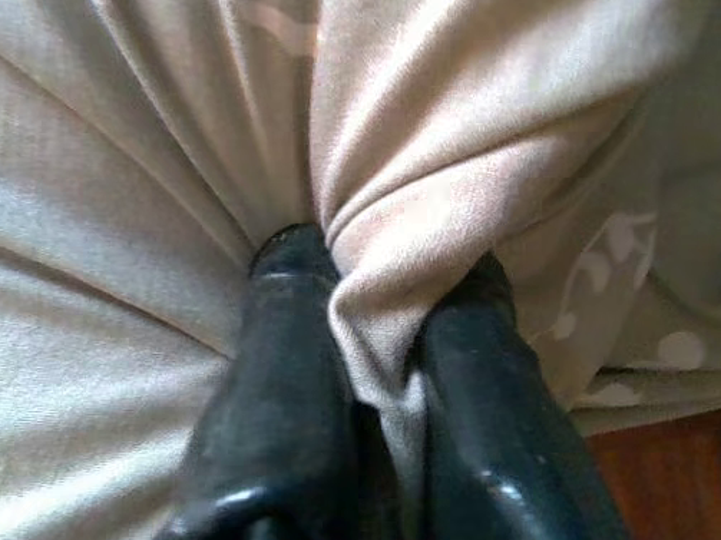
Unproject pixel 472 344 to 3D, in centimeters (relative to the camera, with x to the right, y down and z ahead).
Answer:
(1.2, 0.8, 6.2)

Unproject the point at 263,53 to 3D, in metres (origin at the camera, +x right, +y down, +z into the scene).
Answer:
(-0.013, -0.029, 0.075)

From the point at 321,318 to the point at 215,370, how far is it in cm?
2.8

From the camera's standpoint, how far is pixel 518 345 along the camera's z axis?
63 mm

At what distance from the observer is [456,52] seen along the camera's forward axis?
0.06 meters

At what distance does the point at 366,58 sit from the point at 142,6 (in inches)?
1.17

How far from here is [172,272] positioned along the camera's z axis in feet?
0.28

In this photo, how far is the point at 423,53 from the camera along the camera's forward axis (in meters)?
0.06

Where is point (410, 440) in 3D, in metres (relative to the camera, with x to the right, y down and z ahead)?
(0.005, 0.019, 0.064)

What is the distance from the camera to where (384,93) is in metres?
0.07

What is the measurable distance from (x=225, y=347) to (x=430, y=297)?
0.04 meters

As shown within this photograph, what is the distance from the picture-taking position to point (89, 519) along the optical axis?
0.08 metres

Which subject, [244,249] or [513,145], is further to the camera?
[244,249]

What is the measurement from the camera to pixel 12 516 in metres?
0.08

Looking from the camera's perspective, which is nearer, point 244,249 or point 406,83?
point 406,83

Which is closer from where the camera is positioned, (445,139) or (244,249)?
(445,139)

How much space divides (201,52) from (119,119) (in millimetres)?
15

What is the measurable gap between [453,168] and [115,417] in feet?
0.20

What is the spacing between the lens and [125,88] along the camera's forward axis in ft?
0.25

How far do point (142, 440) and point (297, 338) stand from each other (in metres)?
0.04

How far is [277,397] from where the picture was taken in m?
0.06
